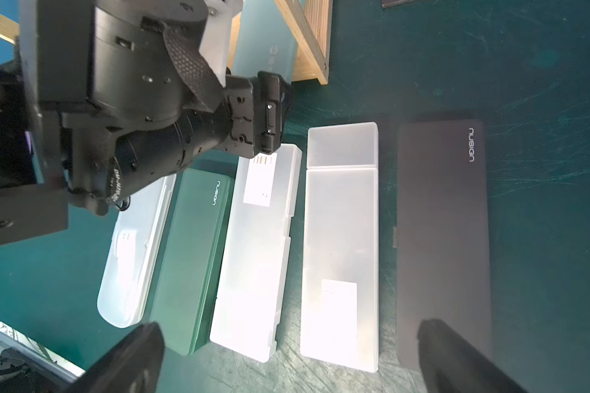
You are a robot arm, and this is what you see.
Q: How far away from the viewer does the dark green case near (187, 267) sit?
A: The camera's distance to the dark green case near (187, 267) comes out to 13.1 inches.
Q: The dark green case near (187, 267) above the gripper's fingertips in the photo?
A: Yes.
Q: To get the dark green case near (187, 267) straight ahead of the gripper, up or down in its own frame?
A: In gripper coordinates, pointing straight at the dark green case near (187, 267) requires the gripper to move down.
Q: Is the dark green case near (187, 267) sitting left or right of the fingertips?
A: To grasp the dark green case near (187, 267), the jaws have to slide left.
